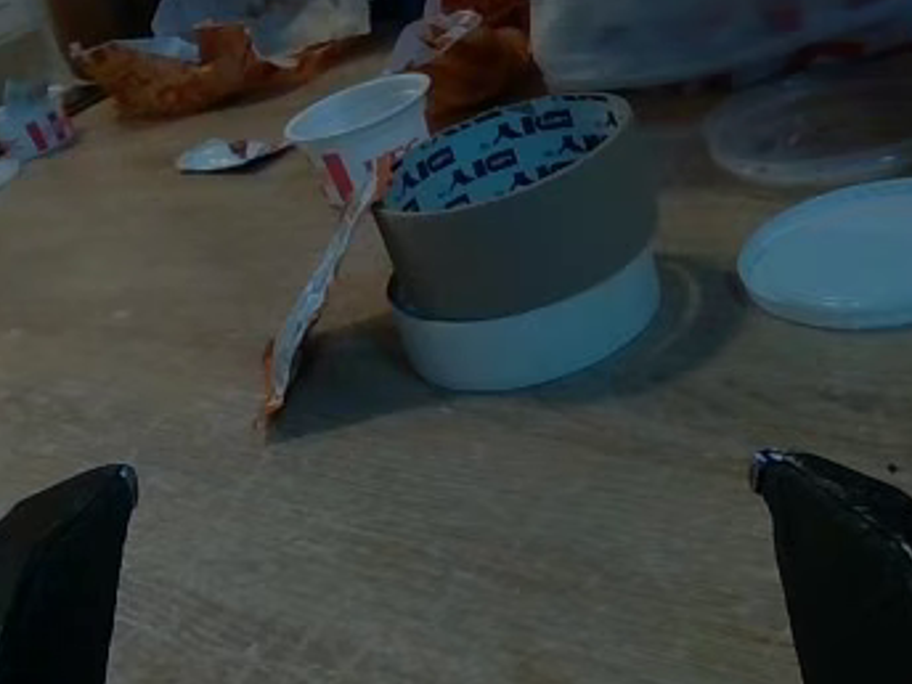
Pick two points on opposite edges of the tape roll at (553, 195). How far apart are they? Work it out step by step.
Physical span ≈ 7.6 cm
Endpoints: (390, 253), (653, 161)
Span in pixels = sqrt((653 - 390)^2 + (253 - 161)^2) = 279 px
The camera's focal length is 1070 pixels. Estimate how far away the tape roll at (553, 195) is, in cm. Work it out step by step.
Distance from the camera = focal length * physical span / span in pixels = 1070 * 7.6 / 279 = 29.1 cm
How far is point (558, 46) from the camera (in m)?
0.468
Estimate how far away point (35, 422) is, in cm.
39.2
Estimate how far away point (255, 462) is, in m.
0.312
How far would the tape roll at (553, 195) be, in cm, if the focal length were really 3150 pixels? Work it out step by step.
Distance from the camera = focal length * physical span / span in pixels = 3150 * 7.6 / 279 = 85.8 cm
